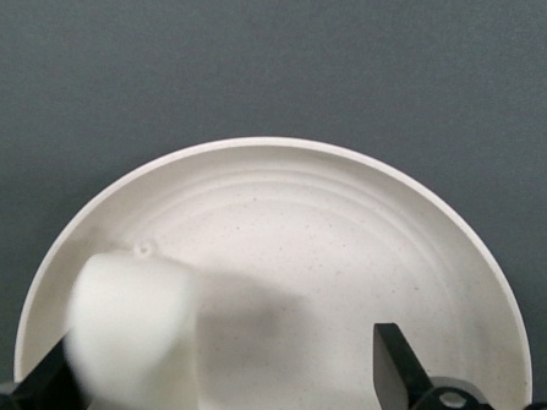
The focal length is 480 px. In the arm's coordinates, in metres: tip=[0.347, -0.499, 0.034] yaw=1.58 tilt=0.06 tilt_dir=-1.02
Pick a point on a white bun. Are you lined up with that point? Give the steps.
White bun: pixel (135, 348)
Spot straight below the gripper: (248, 308)
Error right in the picture: about -0.026 m
Error up in the picture: about 0.017 m (measured in the arm's xy plane; from this camera angle, the point appears below the landing spot)
Picture right, in the arm's axes = (cos(yaw), sin(yaw)) = (cos(1.58), sin(1.58)) = (-0.009, 1.000)
Picture up, in the arm's axes = (-sin(yaw), cos(yaw)) = (-1.000, -0.009)
Move = error right * picture right + error up * picture up = -0.026 * (-0.009, 1.000) + 0.017 * (-1.000, -0.009) = (-0.017, -0.026) m
Target = tip + move = (0.347, -0.499) + (-0.017, -0.026) = (0.330, -0.525) m
Distance to move = sqrt((-0.017)^2 + (-0.026)^2) = 0.031 m
Lined up (within 0.02 m)? 0.031 >= 0.02, so no
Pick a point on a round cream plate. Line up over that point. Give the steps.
Round cream plate: pixel (360, 233)
Spot straight below the gripper: (248, 308)
Error right in the picture: about 0.047 m
Error up in the picture: about 0.034 m
Picture right, in the arm's axes = (cos(yaw), sin(yaw)) = (cos(1.58), sin(1.58)) = (-0.009, 1.000)
Picture up, in the arm's axes = (-sin(yaw), cos(yaw)) = (-1.000, -0.009)
Move = error right * picture right + error up * picture up = 0.047 * (-0.009, 1.000) + 0.034 * (-1.000, -0.009) = (-0.034, 0.047) m
Target = tip + move = (0.347, -0.499) + (-0.034, 0.047) = (0.313, -0.452) m
Distance to move = sqrt((-0.034)^2 + 0.047^2) = 0.058 m
Lined up to begin with (within 0.02 m)? 0.058 >= 0.02, so no
